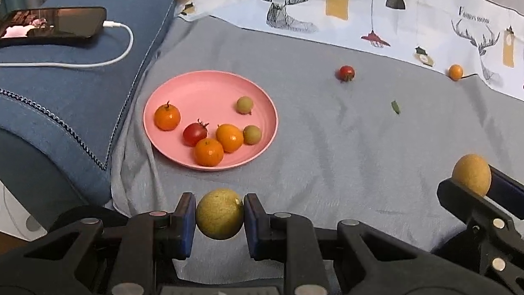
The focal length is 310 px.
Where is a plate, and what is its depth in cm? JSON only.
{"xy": [188, 88], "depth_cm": 51.5}
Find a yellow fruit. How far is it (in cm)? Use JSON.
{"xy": [219, 213], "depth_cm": 12.5}
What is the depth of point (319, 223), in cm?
37.5
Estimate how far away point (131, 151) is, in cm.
41.2
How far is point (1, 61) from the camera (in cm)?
30.7
